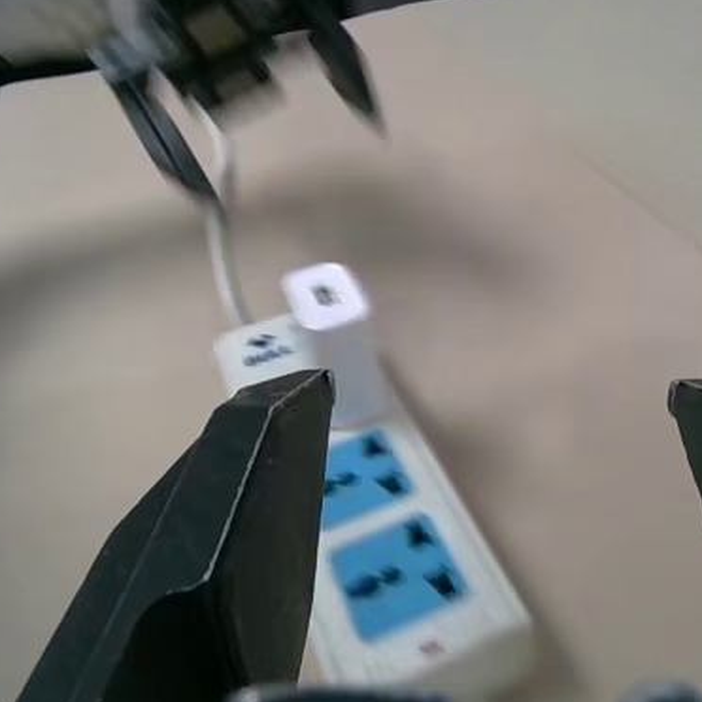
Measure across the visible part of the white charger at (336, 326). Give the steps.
Real size: about 5.6 cm
Edges: (315, 267), (371, 419)
Size in the image = sqrt((371 - 315)^2 + (419 - 267)^2) = 162 px
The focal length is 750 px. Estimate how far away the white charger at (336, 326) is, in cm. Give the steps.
Depth = focal length * real size / size in the image = 750 * 5.6 / 162 = 25.9 cm
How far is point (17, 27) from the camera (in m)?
0.32
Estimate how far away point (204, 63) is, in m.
0.30
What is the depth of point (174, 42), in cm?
28.8
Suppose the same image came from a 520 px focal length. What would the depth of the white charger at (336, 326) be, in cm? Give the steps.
Depth = focal length * real size / size in the image = 520 * 5.6 / 162 = 18.0 cm
